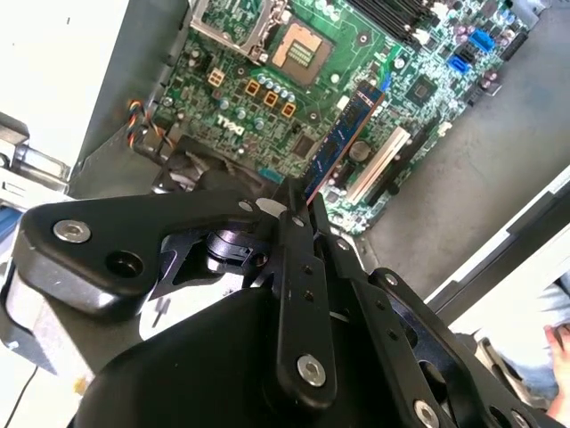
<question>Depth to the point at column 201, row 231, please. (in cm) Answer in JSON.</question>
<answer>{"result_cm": 9.7}</answer>
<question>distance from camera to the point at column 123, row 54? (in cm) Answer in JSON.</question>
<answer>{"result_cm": 17.7}</answer>
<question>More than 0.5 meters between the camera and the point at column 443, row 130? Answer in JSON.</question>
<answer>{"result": false}</answer>
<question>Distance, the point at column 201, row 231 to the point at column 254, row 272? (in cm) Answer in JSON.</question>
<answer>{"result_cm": 2.5}</answer>
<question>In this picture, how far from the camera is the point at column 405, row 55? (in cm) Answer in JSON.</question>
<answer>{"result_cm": 30.1}</answer>
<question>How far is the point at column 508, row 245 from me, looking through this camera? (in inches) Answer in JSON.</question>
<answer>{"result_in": 8.5}</answer>
